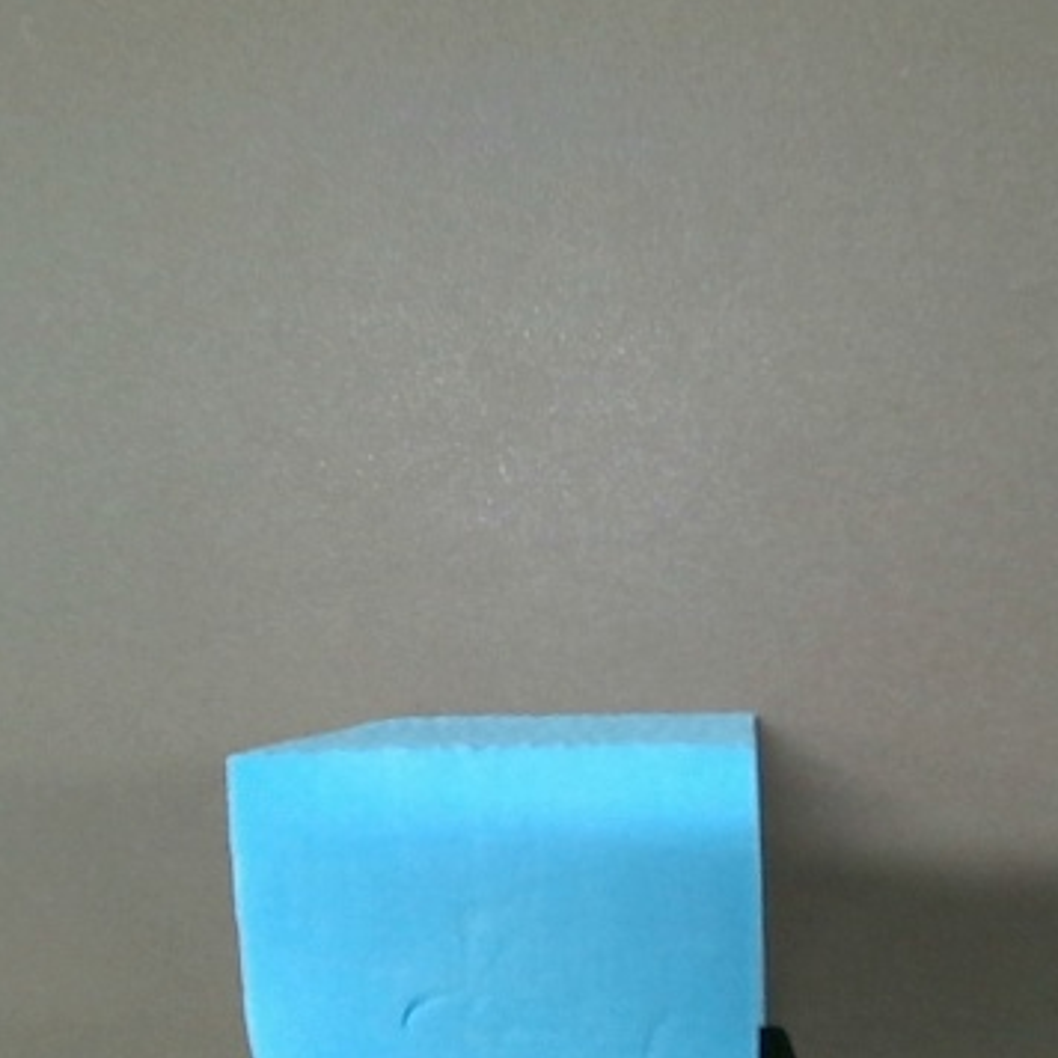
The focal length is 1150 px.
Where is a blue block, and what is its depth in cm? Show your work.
Position in the image: (503, 913)
Edges: (247, 1016), (761, 1009)
Apparent size = sqrt((761 - 247)^2 + (1016 - 1009)^2) = 514 px
Real size: about 5.7 cm
Depth = focal length * real size / apparent size = 1150 * 5.7 / 514 = 12.8 cm
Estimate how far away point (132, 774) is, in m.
0.20
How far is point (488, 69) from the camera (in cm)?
18.7
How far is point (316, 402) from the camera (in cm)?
19.2
